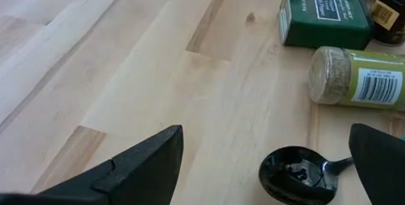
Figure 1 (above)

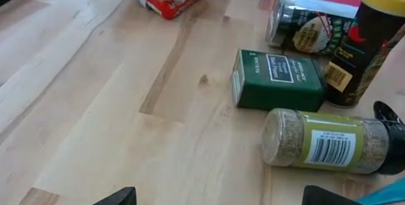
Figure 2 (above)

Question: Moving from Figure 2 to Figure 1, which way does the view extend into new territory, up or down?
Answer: down

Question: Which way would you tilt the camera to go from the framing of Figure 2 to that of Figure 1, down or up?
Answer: down

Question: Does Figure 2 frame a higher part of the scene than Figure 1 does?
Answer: yes

